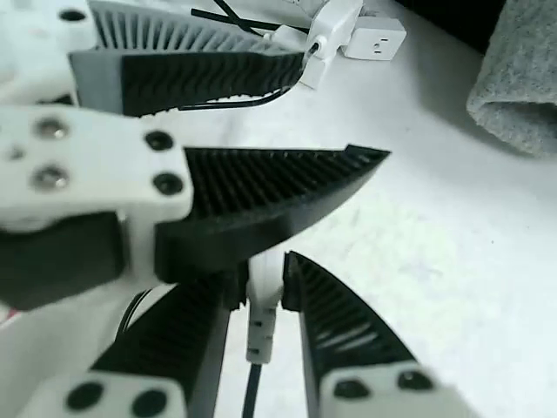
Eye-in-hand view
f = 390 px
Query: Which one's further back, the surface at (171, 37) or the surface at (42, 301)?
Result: surface at (171, 37)
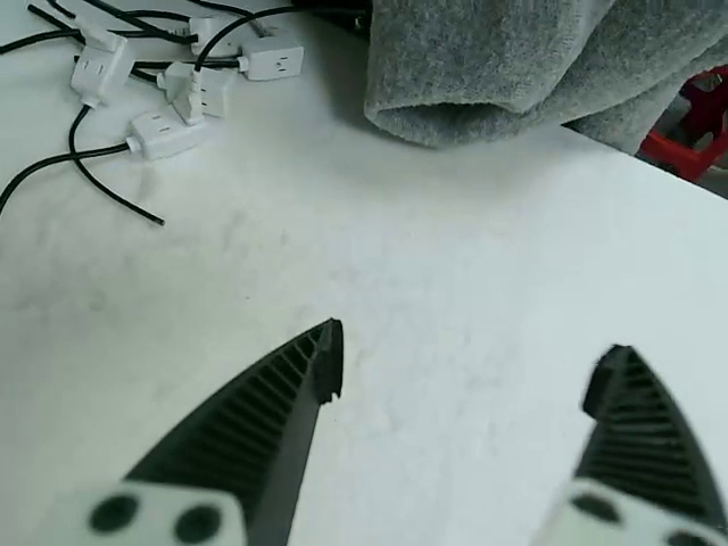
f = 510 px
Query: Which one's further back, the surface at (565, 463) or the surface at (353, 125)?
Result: surface at (353, 125)
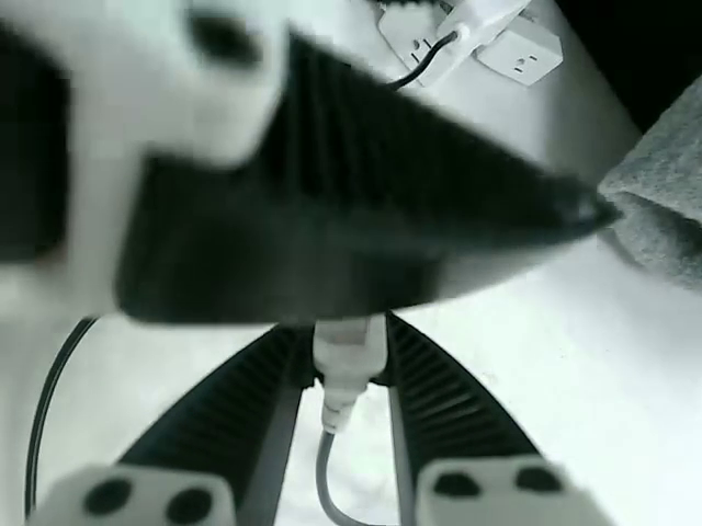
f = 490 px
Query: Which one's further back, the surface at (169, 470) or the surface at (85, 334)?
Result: surface at (85, 334)
